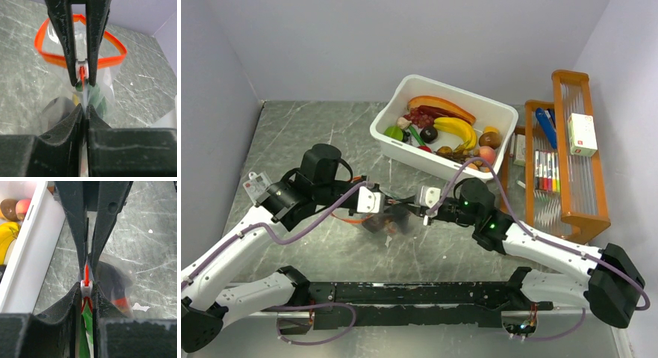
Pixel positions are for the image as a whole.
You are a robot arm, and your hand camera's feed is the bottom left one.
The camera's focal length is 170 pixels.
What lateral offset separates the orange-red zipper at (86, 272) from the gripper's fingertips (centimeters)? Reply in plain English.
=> 0.1cm to the left or so.
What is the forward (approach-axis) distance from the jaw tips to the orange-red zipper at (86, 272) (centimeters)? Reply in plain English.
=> About 0.6cm, forward only.
